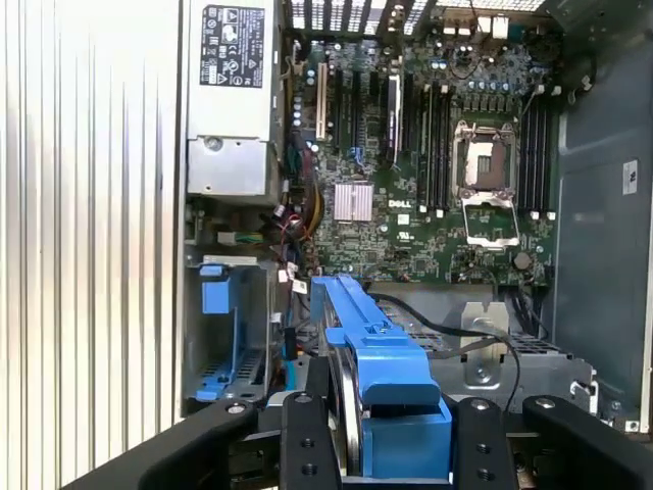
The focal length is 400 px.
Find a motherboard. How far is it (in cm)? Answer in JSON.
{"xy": [430, 133], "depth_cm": 46.8}
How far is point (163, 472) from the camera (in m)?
0.079
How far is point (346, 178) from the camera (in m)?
0.471
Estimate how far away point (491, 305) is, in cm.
40.0
